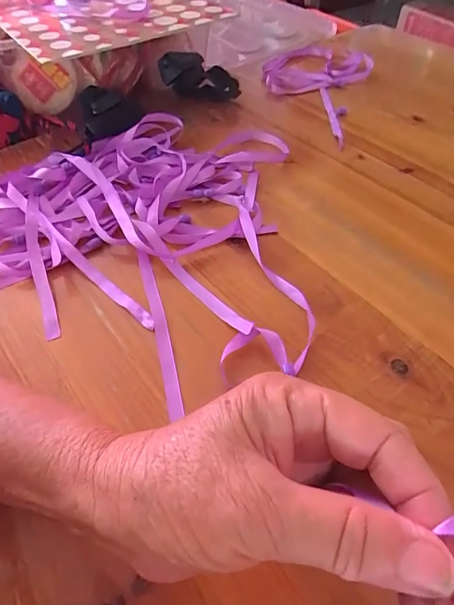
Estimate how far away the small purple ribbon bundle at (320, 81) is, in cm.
53.1
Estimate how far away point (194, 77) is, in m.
0.496
